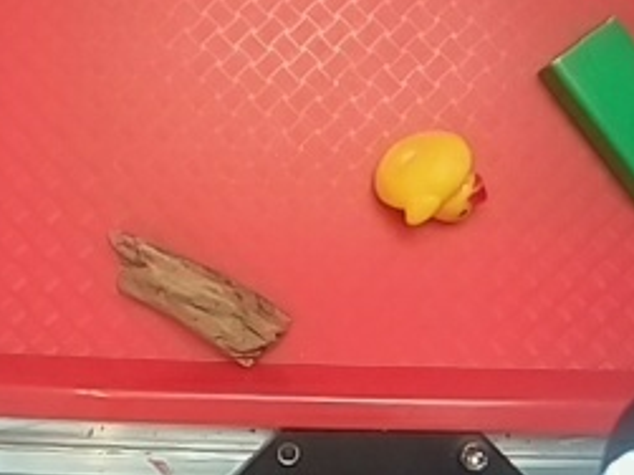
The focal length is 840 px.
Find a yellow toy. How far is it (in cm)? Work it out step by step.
Position in the image: (428, 180)
Edges: (374, 182), (474, 174)
Apparent span = sqrt((474 - 374)^2 + (182 - 174)^2) = 100 px
Real span ≈ 3.4 cm
Distance = focal length * real span / apparent span = 840 * 3.4 / 100 = 28.6 cm
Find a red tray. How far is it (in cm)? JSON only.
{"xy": [246, 385], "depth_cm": 27.8}
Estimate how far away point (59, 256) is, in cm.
29.5
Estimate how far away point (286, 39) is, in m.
0.30
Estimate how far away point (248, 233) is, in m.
0.29
